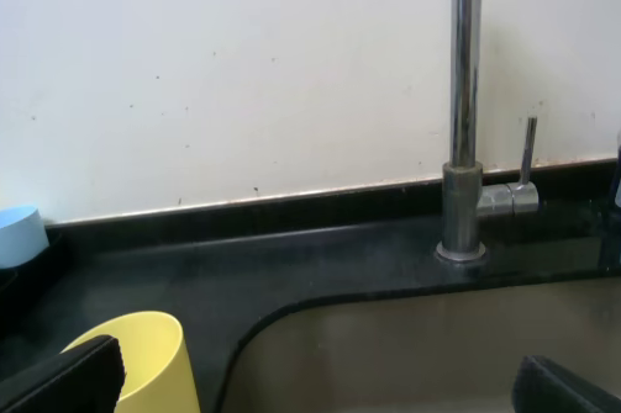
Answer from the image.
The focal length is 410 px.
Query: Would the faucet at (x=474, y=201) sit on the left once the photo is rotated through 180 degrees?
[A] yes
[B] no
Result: [A] yes
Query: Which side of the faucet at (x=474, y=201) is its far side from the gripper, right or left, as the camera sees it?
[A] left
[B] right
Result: [B] right
